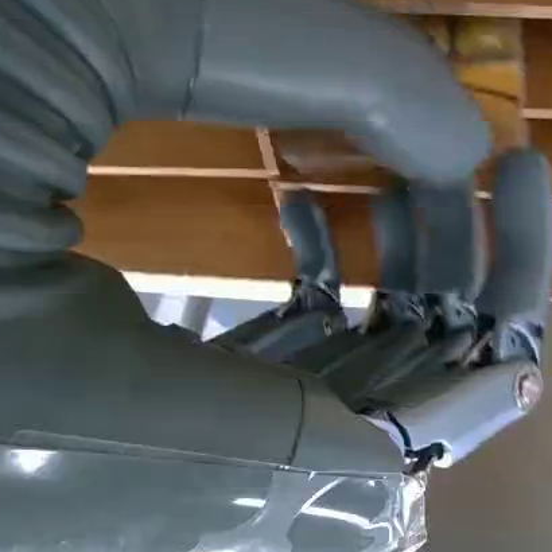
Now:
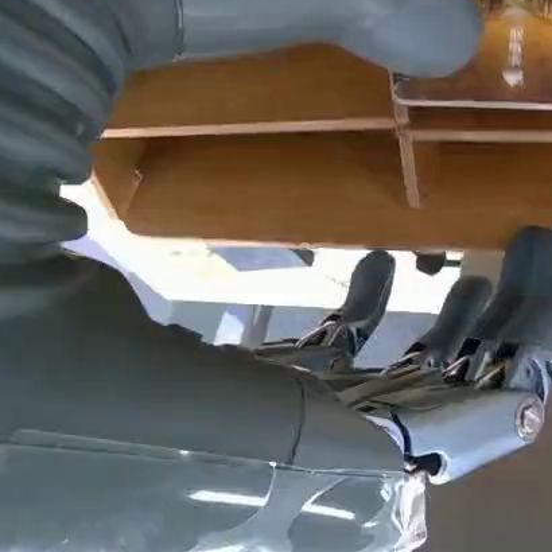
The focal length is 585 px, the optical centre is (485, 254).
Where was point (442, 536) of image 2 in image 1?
hidden
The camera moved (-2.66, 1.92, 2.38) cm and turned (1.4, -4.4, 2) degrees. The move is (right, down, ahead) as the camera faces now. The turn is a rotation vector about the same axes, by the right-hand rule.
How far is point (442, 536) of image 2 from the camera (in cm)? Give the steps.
Match in image 1: hidden, so can't triangulate
Depth by eye ~ 23.6 cm
